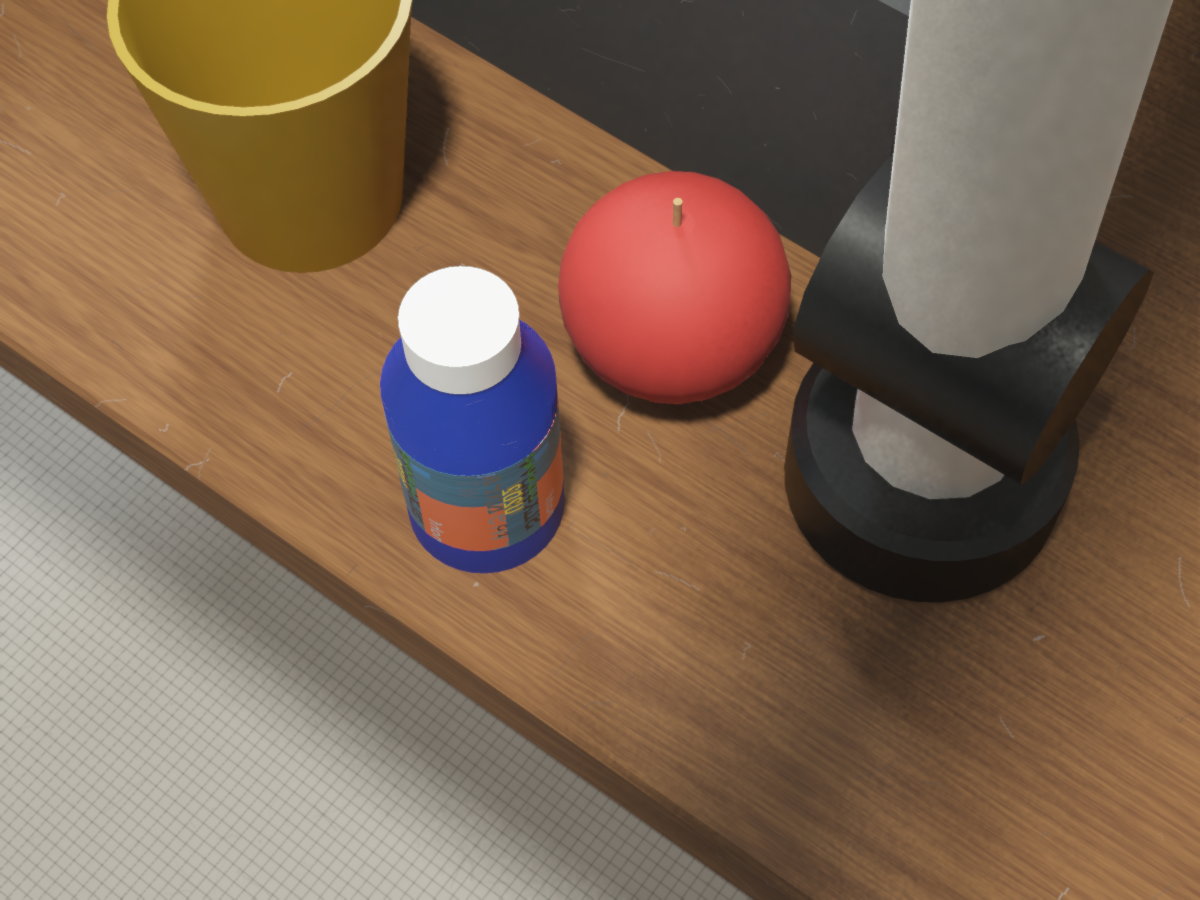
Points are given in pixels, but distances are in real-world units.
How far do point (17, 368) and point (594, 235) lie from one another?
0.666 ft

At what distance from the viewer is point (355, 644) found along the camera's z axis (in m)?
1.51

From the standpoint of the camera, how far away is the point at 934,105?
34.7 cm

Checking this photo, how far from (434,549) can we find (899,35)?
0.19 meters

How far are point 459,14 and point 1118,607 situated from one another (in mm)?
292

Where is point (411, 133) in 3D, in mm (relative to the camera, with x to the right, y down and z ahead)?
(-64, -107, 603)

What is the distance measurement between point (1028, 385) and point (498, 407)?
132 millimetres

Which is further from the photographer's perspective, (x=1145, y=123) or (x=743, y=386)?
(x=1145, y=123)

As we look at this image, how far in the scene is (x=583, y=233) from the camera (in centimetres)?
51.6

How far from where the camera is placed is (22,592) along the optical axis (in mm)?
1539

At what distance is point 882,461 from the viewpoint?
1.608ft

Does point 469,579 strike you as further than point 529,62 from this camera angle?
No

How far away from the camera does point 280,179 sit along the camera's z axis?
521mm

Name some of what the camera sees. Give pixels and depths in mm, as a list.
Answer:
- cup [287, 156]: 510 mm

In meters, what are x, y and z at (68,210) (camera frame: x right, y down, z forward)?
(-0.175, -0.079, 0.589)

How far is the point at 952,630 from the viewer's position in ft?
1.68

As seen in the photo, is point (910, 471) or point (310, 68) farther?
point (310, 68)

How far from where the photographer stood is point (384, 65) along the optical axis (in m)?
0.50
